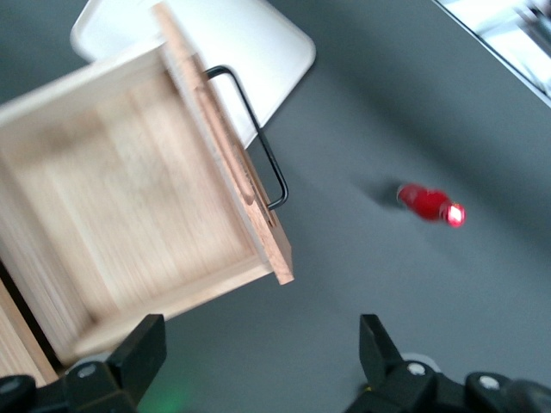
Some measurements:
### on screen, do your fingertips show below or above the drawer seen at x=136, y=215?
Below.

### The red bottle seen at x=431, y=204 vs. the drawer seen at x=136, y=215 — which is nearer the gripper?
The drawer.

